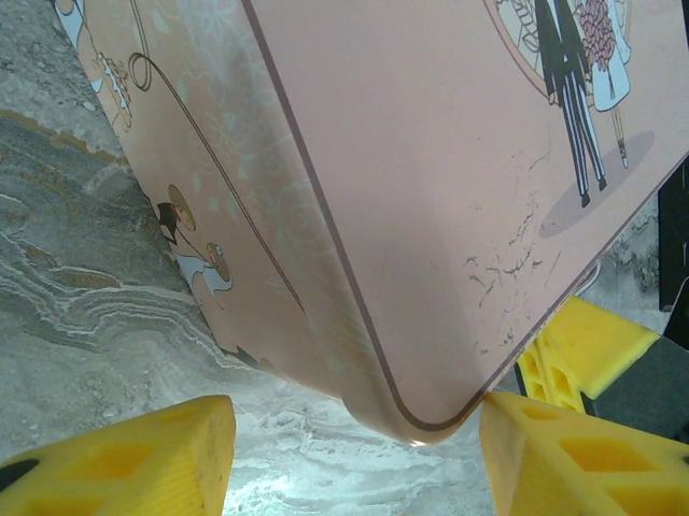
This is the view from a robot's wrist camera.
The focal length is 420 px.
| farther of the point at column 571, row 144 and the point at column 277, row 402 | the point at column 277, row 402 |
| farther of the point at column 164, row 416 and the point at column 434, row 449 | the point at column 434, row 449 |
| farther of the point at column 80, row 135 and the point at column 215, row 34 | the point at column 80, row 135 |
| range to the point at column 543, row 486 | 6.4 cm |
| direct distance the point at column 215, row 34–the point at column 434, row 449 | 20.9 cm |
| the point at column 80, row 135 distance from the point at column 277, row 402 | 10.9 cm |
